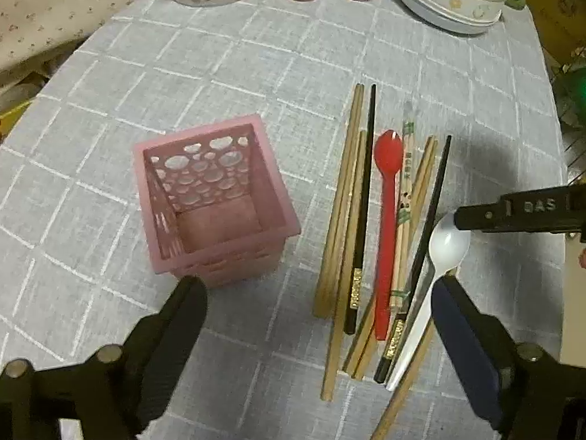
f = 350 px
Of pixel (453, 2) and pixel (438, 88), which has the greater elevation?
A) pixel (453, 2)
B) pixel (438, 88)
A
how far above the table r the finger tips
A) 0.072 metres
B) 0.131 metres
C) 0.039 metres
B
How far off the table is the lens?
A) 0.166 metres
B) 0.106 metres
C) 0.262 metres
C
